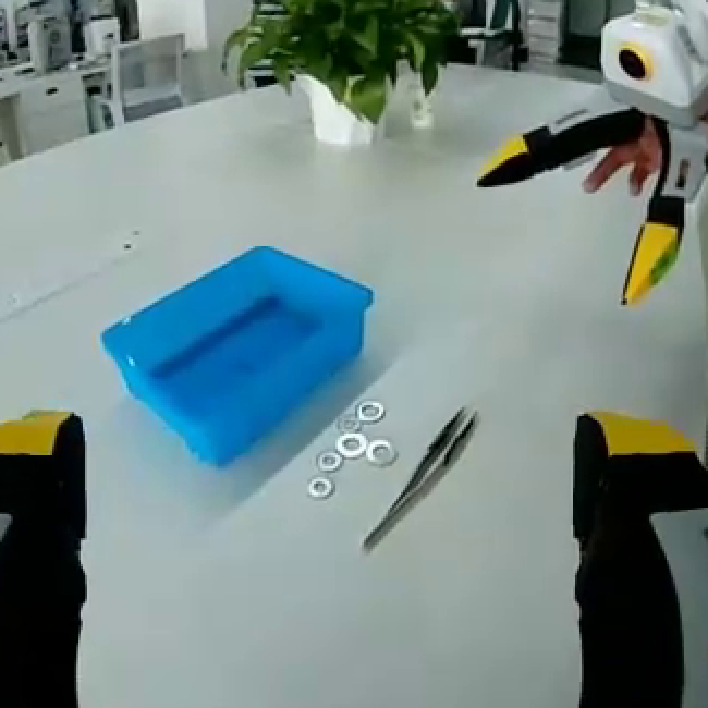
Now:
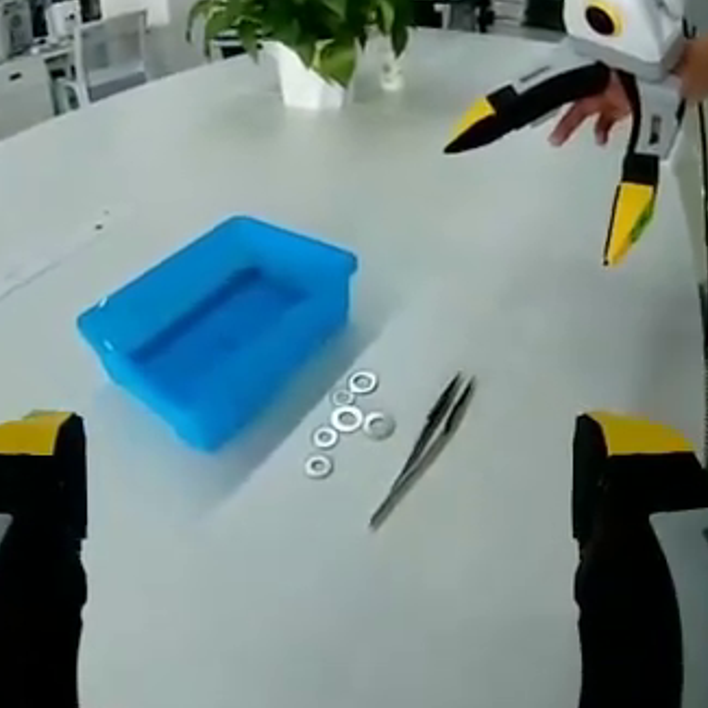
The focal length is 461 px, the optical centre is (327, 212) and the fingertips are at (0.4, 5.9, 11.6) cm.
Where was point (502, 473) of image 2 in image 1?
[497, 503]
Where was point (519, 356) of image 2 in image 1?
[526, 392]
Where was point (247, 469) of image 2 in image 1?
[253, 486]
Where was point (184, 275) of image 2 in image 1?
[206, 299]
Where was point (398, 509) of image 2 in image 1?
[394, 531]
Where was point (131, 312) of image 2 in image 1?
[154, 331]
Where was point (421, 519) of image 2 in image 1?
[419, 541]
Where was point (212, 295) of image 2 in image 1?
[232, 319]
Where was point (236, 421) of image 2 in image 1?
[247, 440]
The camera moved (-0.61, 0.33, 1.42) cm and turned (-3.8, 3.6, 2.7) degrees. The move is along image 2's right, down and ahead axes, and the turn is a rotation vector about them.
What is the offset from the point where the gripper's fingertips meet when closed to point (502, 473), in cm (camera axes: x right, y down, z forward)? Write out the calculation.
Same point in image 1: (497, 503)
Lens distortion: too large to triangulate
Estimated depth ≈ 21.4 cm
Right of the camera ≈ 9.8 cm
Down from the camera ≈ 14.6 cm
Offset = (right, down, depth) − fingertips = (9.8, 14.6, 21.4) − (0.4, 5.9, 11.6) = (9.4, 8.7, 9.8) cm
Would closing now pinch that exact spot? no
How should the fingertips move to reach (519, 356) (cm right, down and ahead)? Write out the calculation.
Same point in image 1: (526, 392)
Lens distortion: too large to triangulate
Estimated depth ≈ 29.2 cm
Right of the camera ≈ 13.5 cm
Down from the camera ≈ 10.1 cm
Offset = (right, down, depth) − fingertips = (13.5, 10.1, 29.2) − (0.4, 5.9, 11.6) = (13.1, 4.2, 17.6) cm
Would closing now pinch that exact spot? no
